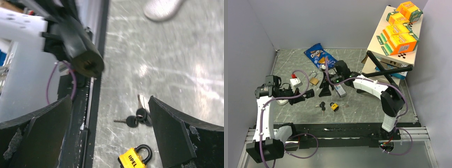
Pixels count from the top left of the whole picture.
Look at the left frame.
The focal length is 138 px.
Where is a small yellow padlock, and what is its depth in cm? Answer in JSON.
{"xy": [135, 158], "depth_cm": 26.8}
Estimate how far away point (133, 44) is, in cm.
38.5
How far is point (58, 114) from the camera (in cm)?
11.7
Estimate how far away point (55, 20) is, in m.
0.156
